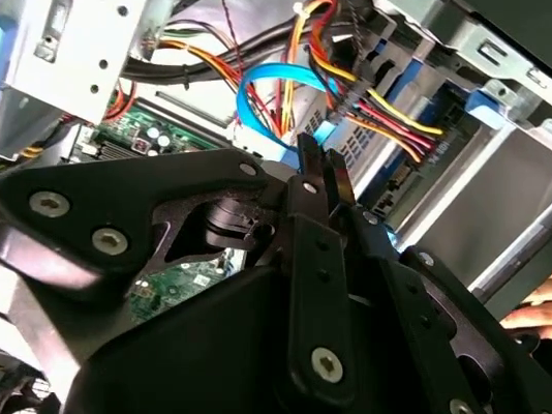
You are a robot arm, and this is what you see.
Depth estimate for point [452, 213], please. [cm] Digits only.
27.7
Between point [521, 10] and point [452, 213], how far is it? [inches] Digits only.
6.5
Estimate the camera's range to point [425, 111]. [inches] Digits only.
7.2
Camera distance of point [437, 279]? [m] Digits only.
0.113
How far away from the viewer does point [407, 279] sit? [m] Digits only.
0.097
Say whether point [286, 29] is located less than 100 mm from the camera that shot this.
Nope.
